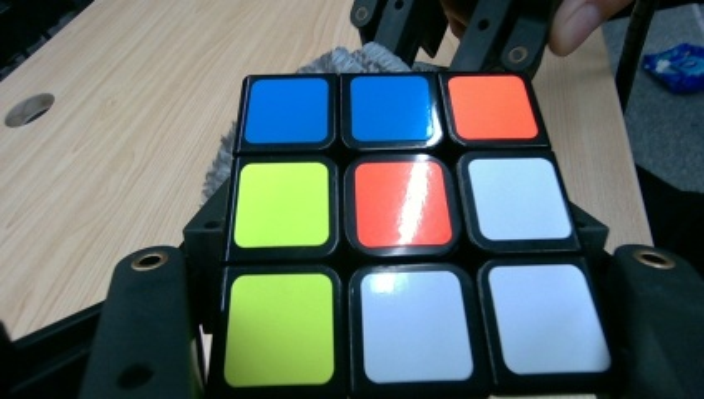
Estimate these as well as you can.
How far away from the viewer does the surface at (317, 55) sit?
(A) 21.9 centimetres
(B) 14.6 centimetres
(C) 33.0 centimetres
(C)
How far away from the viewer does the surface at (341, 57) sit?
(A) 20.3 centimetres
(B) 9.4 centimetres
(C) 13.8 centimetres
(C)
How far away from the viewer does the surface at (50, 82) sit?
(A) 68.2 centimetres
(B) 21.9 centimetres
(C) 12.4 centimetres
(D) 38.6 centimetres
(D)
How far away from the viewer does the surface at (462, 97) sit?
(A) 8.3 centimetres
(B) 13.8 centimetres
(A)
